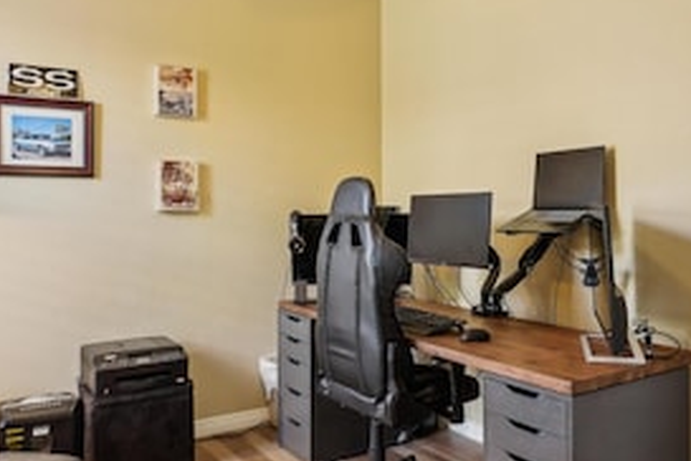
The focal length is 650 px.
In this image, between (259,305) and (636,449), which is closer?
(636,449)

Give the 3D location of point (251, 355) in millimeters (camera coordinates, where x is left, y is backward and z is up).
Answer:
(523, -3836, -716)

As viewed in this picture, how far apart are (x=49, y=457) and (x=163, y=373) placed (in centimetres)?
82

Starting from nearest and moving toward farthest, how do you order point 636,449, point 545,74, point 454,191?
point 636,449 < point 545,74 < point 454,191

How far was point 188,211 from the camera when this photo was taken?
3649 mm

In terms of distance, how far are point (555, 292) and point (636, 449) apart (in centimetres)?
104

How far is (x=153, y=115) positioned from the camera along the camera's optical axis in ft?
11.6

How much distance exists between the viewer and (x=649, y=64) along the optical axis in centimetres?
255

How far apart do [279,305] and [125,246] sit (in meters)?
0.86

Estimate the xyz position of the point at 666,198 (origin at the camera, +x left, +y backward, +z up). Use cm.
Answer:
(-129, -249, 13)

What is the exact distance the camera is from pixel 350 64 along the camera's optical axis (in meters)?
4.12

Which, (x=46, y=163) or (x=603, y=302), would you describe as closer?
(x=603, y=302)

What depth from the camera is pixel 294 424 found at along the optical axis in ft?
11.1

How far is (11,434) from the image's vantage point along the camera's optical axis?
3023 millimetres

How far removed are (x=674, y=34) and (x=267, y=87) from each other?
2262mm

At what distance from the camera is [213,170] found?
3.72m

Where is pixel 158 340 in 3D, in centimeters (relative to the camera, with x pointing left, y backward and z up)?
(93, -339, -55)

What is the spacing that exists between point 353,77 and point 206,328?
1.79 metres

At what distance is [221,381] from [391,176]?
1.62 metres

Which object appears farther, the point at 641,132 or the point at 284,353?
the point at 284,353

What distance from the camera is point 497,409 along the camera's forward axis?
210 cm

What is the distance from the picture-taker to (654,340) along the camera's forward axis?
249cm

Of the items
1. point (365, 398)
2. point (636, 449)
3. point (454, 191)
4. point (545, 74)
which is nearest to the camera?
point (636, 449)
